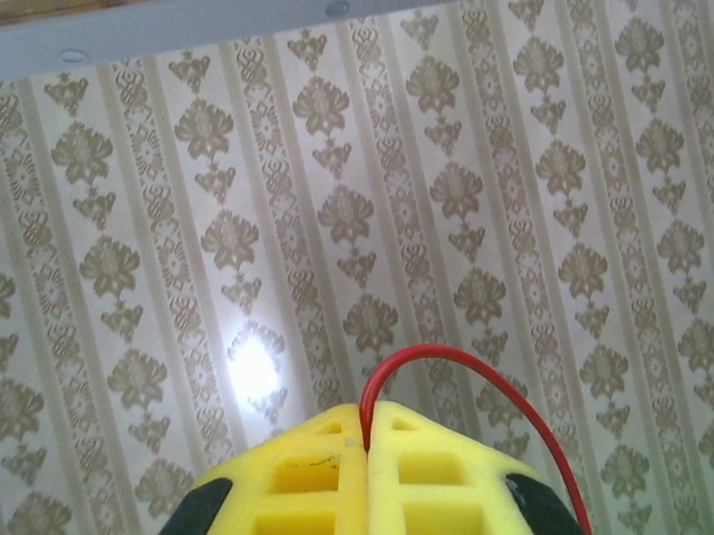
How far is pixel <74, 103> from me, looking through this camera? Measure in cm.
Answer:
The camera is 49.5 cm from pixel <74, 103>.
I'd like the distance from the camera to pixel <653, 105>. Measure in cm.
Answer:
56.2 cm from the camera.
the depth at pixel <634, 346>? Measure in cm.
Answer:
Maybe 56.3 cm.
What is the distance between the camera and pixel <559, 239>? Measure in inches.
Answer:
Approximately 21.8 in.
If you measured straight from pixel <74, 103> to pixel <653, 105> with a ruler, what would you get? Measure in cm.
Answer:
Looks like 71.6 cm.
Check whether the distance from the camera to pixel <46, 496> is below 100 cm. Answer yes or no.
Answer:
Yes
